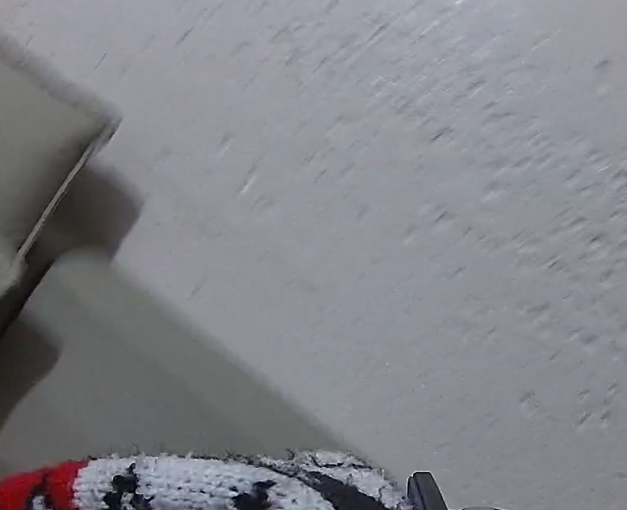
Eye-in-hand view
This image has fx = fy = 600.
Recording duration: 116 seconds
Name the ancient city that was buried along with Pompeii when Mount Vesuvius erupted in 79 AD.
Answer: Herculaneum was also buried by the eruption of Mount Vesuvius.
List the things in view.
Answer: Pale textured surface, grey-green upholstered furniture, patterned knit, small black part
Any idea how far point (x=466, y=96) is from the grey sofa seen at (x=72, y=390)?
Answer: 60.7 cm
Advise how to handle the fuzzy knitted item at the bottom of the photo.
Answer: Grip gently, avoid snagging the yarn
I need to know if point (x=566, y=211) is closer than 40 cm to the camera.
Answer: no
How far is the grey sofa seen at (x=72, y=390) from where the picture was taken?
Answer: 70.3 cm
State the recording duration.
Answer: 116 seconds
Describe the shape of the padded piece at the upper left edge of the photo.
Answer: Flat-sided with an angular corner
What's the depth of the pale glossy wall seen at (x=540, y=180) in this frame?
Answer: 68.9 cm
